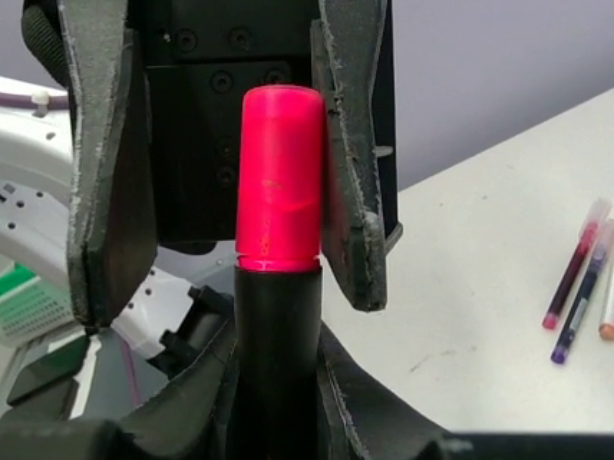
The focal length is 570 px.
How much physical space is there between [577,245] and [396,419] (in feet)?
1.537

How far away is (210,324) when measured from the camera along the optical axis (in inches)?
18.43

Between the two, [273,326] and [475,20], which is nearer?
[273,326]

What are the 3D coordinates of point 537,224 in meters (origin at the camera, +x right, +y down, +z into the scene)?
(0.219, -0.005, 0.547)

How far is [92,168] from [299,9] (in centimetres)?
7.2

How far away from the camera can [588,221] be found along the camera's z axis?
510 millimetres

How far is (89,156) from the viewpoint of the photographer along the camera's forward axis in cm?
9.5

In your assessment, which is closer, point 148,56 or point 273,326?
point 273,326

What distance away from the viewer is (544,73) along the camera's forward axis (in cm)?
65.5

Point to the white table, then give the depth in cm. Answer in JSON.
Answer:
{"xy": [560, 384], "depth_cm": 42.4}

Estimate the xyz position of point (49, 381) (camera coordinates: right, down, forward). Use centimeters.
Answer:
(-37.6, 22.2, 80.2)

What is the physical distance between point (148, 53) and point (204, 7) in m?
0.018

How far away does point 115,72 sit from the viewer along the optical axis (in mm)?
110

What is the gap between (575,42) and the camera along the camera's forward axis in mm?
633

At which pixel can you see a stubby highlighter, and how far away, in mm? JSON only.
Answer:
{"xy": [277, 429], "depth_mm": 98}

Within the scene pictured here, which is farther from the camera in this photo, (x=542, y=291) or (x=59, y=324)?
(x=59, y=324)

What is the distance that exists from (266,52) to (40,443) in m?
0.125

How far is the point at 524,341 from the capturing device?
1.530 ft

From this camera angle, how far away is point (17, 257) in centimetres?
42.7
